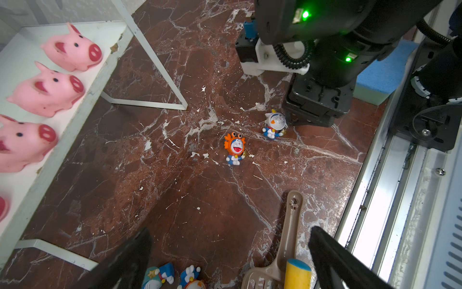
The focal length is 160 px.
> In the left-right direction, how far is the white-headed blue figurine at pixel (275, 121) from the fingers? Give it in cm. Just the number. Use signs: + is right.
8.2
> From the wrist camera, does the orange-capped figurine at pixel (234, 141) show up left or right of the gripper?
right
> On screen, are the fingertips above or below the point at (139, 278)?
above
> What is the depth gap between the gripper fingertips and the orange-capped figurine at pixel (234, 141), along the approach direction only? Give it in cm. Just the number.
17.2
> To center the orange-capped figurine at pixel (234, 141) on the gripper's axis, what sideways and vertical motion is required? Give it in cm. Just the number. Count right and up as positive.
[1.1, -2.6]
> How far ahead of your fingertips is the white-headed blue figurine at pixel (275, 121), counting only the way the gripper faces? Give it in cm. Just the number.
20.8
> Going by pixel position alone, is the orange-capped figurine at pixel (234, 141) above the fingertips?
yes
